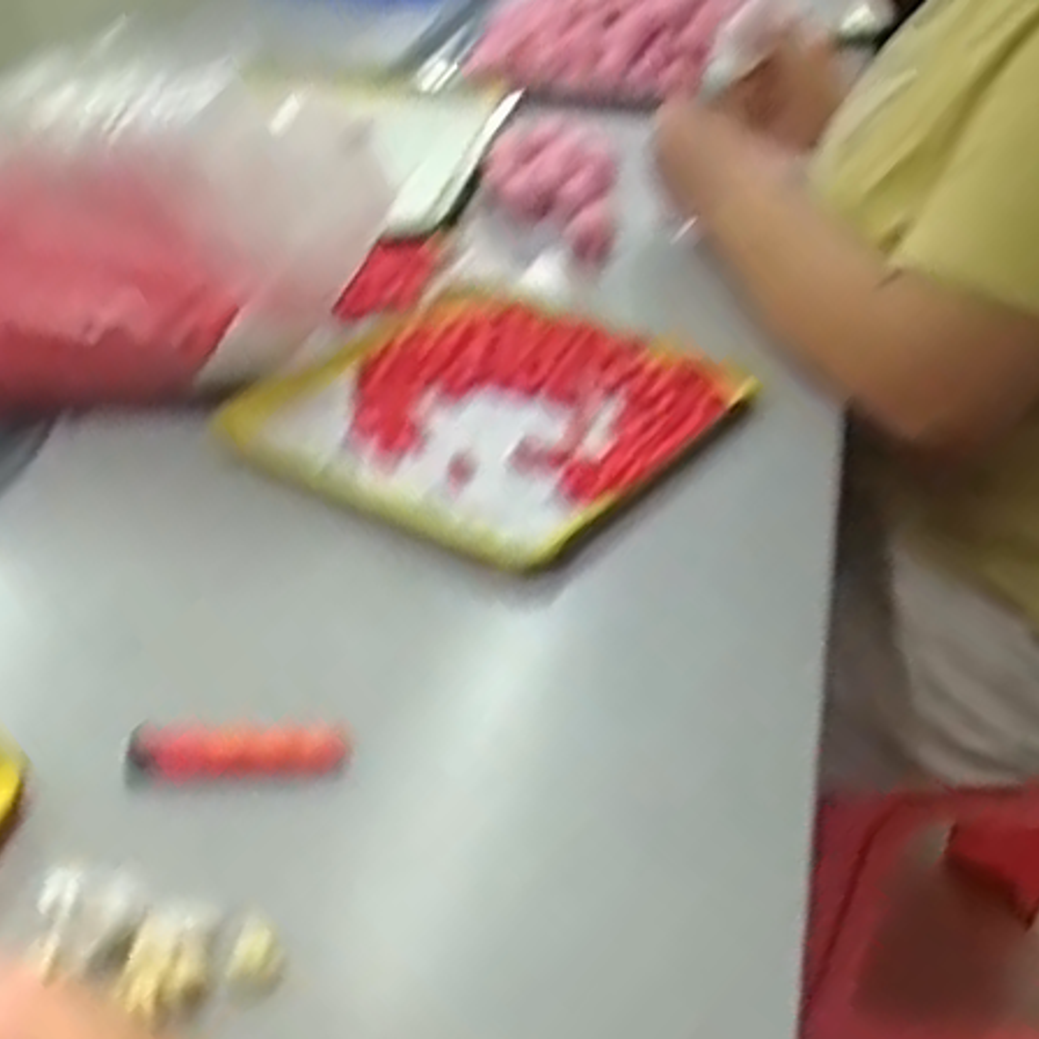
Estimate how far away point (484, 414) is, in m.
0.745
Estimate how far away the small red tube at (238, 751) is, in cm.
53.8
